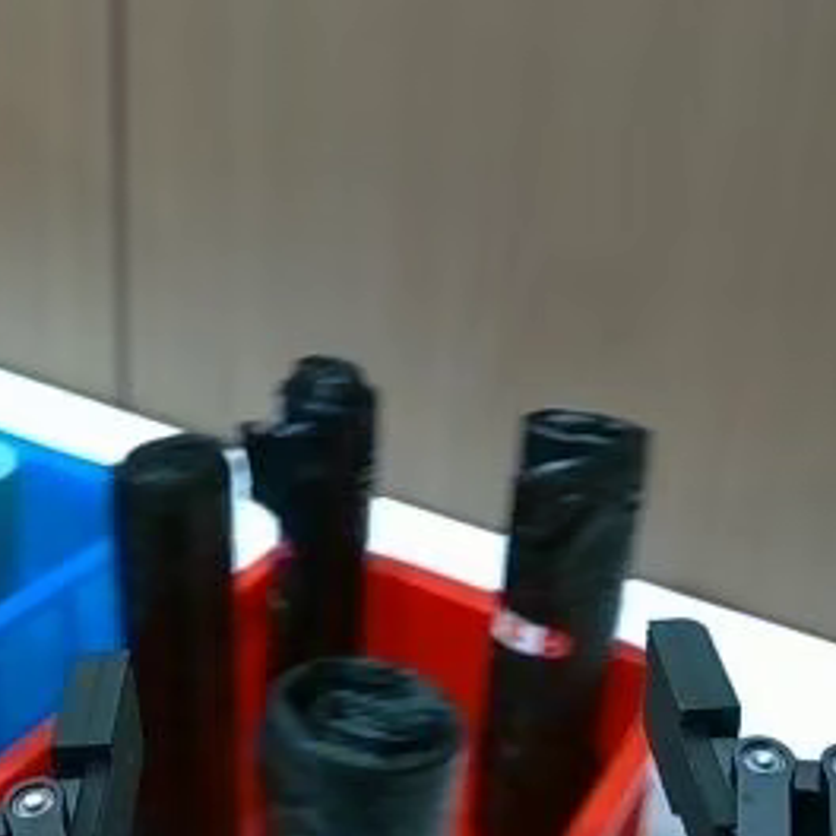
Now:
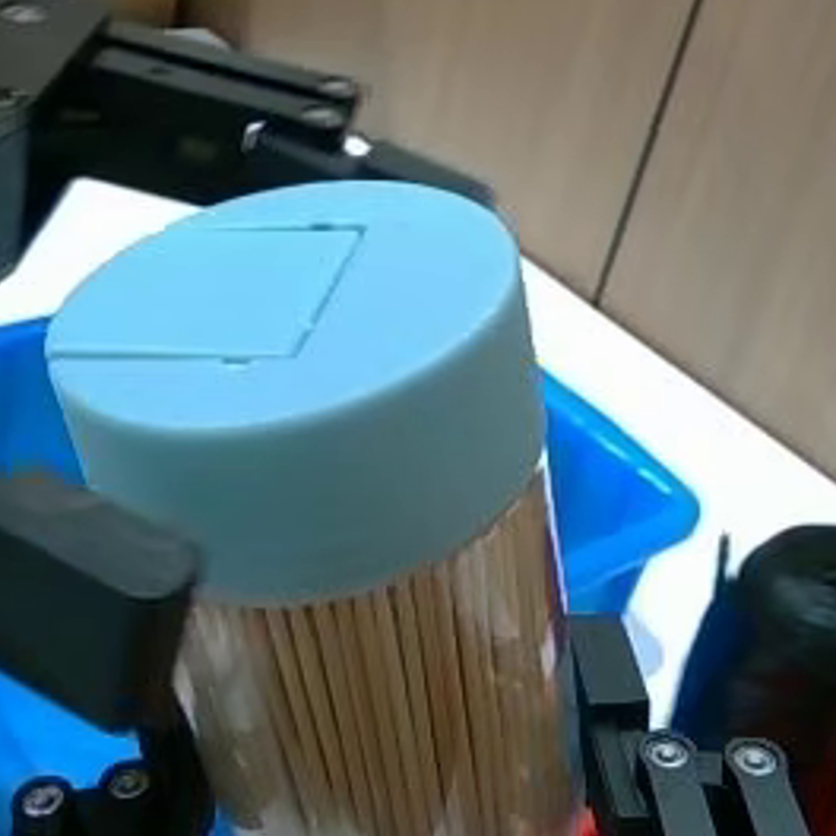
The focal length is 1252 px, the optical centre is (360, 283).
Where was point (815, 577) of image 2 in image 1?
[152, 463]
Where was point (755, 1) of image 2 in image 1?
[157, 155]
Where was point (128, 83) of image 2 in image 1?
out of view
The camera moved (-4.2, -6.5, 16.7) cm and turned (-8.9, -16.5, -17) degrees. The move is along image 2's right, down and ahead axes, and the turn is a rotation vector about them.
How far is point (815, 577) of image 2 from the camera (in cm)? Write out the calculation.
Match in image 1: (152, 463)
Lens distortion: small
Corrected for the turn = (152, 463) rotated by (8.9, 16.5, 17) degrees = (497, 254)
Shift in y = 254 - 577 = -323 px
Pixels from centre = 254 - 283 = -29 px
Depth = (focal length · move down - pixels from centre · move ahead) / shift = (1252 · (-6.5) - (-29) · 16.7) / (-323) = (-8138 - (-484.3)) / (-323) = -7653.7 / (-323) = 23.7 cm
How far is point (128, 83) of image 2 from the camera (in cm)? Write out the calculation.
Match in image 1: out of view, so can't triangulate
Depth by eye ≈ 17.2 cm
